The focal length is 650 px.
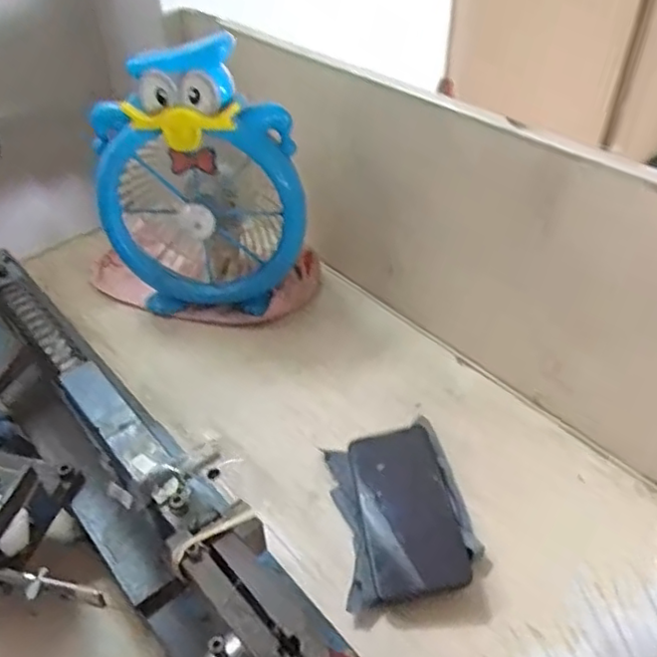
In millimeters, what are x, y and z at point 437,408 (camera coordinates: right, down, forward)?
(114, 84, 677)

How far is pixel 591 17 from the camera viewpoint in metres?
1.883

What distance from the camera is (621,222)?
19.73 inches

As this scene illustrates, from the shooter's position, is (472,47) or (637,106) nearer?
(472,47)

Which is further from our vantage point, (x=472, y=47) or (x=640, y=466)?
(x=472, y=47)

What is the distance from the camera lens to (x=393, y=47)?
1522 mm

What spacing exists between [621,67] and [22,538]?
2196mm

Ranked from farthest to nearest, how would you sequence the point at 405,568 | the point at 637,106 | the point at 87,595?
the point at 637,106, the point at 405,568, the point at 87,595

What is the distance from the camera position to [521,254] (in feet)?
1.961

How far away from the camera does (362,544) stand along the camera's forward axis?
0.550m

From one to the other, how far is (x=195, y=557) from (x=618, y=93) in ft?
7.337

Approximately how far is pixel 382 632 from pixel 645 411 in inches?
11.51

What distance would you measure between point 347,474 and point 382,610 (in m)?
0.128

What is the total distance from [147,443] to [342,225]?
1.410 feet

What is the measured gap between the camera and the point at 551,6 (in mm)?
1777

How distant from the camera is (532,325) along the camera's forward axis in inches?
24.69

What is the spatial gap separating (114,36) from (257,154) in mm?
597

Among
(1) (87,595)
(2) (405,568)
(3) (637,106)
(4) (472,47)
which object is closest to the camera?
(1) (87,595)

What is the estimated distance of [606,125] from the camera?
2.201 metres

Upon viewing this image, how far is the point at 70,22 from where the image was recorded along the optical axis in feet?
3.115

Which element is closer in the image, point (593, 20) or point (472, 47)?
point (472, 47)

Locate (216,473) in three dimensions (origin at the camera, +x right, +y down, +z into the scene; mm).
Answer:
(-108, 140, 623)

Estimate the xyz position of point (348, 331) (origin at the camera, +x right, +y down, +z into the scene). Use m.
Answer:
(0.023, 0.004, 0.741)
